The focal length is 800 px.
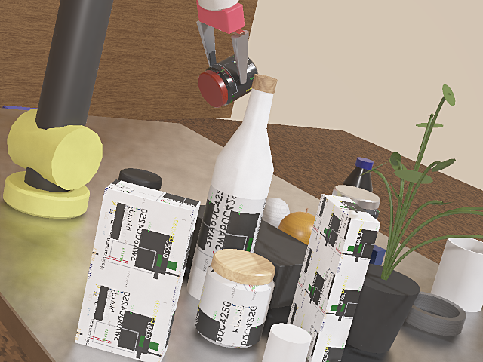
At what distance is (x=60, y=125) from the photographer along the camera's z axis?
3.947 feet

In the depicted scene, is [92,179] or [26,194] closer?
[26,194]

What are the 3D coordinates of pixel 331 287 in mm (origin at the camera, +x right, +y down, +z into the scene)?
(104, 123, 924)

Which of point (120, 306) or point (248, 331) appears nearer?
point (120, 306)

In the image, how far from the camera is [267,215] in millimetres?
1392

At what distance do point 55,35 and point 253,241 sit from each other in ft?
1.444

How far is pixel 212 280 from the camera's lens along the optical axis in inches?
36.60

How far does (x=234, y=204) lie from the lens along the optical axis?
3.326 feet

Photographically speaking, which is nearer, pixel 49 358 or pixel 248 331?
pixel 49 358

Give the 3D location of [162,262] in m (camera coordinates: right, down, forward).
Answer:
(-0.082, 0.085, 0.832)

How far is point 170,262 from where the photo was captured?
0.831m

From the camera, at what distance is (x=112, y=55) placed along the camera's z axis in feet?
17.568

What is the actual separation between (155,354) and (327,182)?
4.439 m

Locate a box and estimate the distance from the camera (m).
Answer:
(333,275), 0.924 m

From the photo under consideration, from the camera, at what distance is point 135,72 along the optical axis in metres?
5.590

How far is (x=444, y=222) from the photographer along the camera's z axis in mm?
4938

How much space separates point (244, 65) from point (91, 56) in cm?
36.7

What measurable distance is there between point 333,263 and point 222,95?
63.2 centimetres
